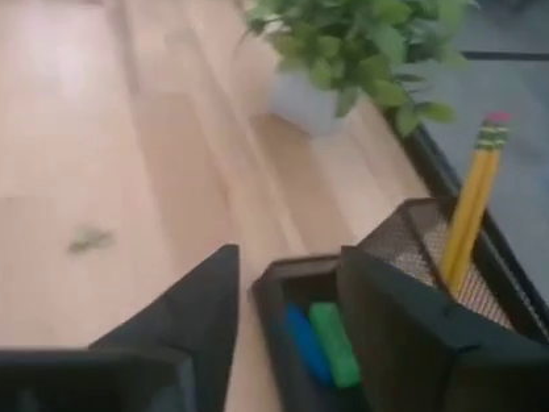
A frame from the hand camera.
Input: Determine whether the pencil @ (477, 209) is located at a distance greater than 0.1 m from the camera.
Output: Yep.
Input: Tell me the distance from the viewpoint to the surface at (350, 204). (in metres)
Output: It's about 0.343 m away.
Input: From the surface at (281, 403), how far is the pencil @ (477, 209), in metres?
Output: I get 0.149 m.
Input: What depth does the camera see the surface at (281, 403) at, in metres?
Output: 0.241 m.
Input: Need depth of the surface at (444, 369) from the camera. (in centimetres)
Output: I'd estimate 6.3 cm.
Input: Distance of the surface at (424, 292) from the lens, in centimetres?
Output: Close to 8.3 cm.
